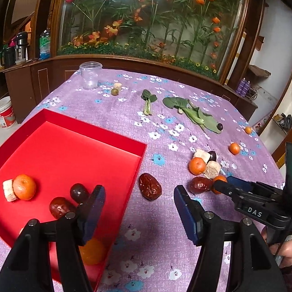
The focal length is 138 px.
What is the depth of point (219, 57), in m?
1.068
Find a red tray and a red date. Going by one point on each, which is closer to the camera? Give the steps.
Red tray: pixel (86, 135), depth ≈ 25.2 cm
Red date: pixel (150, 186), depth ≈ 19.2 cm
Comparison: 19.2 < 25.2
Answer: red date
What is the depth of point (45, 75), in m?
0.994
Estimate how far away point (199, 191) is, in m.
0.203
